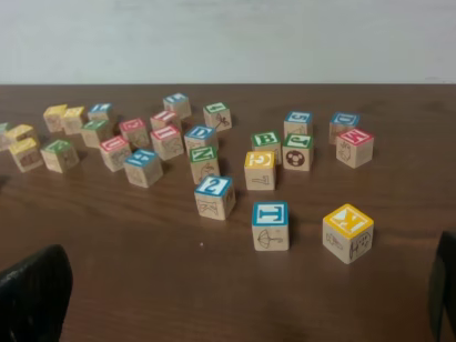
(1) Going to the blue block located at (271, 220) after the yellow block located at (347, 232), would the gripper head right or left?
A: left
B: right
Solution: A
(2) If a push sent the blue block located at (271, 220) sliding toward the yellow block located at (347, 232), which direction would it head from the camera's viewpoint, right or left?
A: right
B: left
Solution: A
